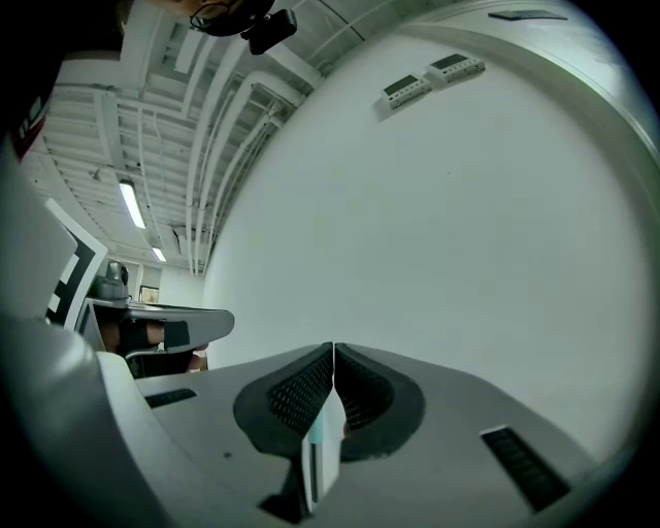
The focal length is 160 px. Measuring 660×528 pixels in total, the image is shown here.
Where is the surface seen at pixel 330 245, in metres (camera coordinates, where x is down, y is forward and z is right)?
(-0.029, 0.246, -0.003)

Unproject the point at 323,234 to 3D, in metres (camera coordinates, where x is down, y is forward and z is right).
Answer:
(-0.051, 0.265, -0.016)

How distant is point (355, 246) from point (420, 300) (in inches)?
4.24

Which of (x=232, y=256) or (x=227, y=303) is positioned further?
(x=232, y=256)

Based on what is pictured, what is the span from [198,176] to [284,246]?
170.2 centimetres

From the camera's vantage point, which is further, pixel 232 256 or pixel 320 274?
pixel 232 256

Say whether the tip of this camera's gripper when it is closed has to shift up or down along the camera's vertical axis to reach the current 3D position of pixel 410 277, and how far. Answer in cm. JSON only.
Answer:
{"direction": "up", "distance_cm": 3.9}

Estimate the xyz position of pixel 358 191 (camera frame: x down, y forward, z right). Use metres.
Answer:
(-0.114, 0.227, 0.040)

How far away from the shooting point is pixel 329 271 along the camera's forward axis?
23.5cm

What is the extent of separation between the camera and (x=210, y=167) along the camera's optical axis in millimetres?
1019

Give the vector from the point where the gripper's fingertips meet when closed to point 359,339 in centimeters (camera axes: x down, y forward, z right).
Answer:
(3.8, 6.9, 3.9)

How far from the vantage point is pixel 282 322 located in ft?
0.990

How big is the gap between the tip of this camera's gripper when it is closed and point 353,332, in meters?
0.090

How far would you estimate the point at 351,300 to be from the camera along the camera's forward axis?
0.197 metres

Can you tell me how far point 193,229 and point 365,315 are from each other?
115.33 inches

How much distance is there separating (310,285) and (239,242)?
2.194 feet

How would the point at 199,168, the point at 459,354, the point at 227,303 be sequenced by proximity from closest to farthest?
the point at 459,354, the point at 227,303, the point at 199,168

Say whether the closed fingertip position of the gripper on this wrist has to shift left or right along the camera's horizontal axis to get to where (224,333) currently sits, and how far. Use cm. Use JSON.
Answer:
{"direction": "left", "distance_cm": 11.7}

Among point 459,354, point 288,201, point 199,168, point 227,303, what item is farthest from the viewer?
point 199,168

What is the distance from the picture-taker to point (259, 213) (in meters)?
0.583

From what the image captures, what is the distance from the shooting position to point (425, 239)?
0.482 feet

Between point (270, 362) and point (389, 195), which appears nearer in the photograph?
point (270, 362)

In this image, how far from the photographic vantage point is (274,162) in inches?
25.01

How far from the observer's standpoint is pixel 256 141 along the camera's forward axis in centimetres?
107.1

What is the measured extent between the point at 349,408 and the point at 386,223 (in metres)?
0.187

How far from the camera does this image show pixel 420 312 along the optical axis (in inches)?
5.38

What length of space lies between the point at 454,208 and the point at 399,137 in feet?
0.498
